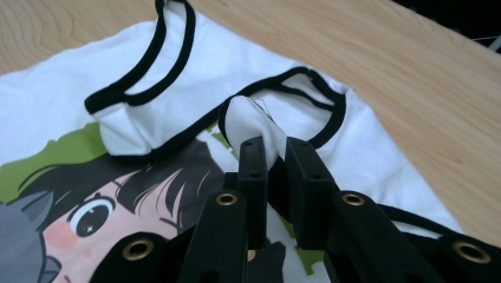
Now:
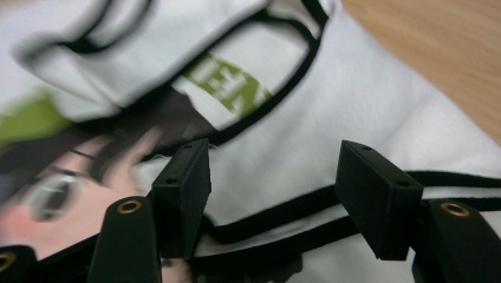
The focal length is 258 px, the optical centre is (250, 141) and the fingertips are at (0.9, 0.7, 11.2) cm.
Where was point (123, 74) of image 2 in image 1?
[158, 122]
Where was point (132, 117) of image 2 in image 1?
[162, 158]
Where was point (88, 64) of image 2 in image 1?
[132, 110]
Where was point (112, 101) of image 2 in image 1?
[147, 143]
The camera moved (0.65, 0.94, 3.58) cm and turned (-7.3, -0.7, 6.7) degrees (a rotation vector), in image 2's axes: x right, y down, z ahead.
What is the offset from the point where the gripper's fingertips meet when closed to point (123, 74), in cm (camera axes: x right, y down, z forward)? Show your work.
Match in image 1: (158, 122)
Lens distortion: small
With the camera's turn undone = (158, 122) rotated by (7.3, 0.7, -6.7) degrees = (157, 100)
Disparity in x = 157 - 123 = 34 px
Pixels from centre = 157 - 250 = -93 px
Depth = (focal length * move right - pixels from centre * move ahead) / disparity = (258 * 0.65 - (-93) * 3.58) / 34 = (167.7 - (-332.94)) / 34 = 500.64 / 34 = 14.7 cm
Right of the camera = (x - centre x) * depth / focal length = (123 - 250) * 14.7 / 258 = -7.2 cm
Down from the camera = (y - centre y) * depth / focal length = (74 - 141) * 14.7 / 258 = -3.8 cm
From the fingertips = (right, down, depth) - fingertips = (-7.2, -3.8, 14.7) - (0.9, 0.7, 11.2) = (-8.1, -4.5, 3.5) cm
Between the fingers? no
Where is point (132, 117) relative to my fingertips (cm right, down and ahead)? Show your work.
Match in image 1: (162, 158)
Lens distortion: small
With the camera's turn undone = (162, 158) rotated by (7.3, 0.7, -6.7) degrees = (166, 135)
Disparity in x = 166 - 132 = 34 px
Pixels from centre = 166 - 250 = -84 px
Depth = (focal length * move right - pixels from centre * move ahead) / disparity = (258 * 0.65 - (-84) * 3.58) / 34 = (167.7 - (-300.72)) / 34 = 468.42 / 34 = 13.8 cm
Right of the camera = (x - centre x) * depth / focal length = (132 - 250) * 13.8 / 258 = -6.3 cm
Down from the camera = (y - centre y) * depth / focal length = (117 - 141) * 13.8 / 258 = -1.3 cm
From the fingertips = (right, down, depth) - fingertips = (-6.3, -1.3, 13.8) - (0.9, 0.7, 11.2) = (-7.2, -2.0, 2.6) cm
Between the fingers? no
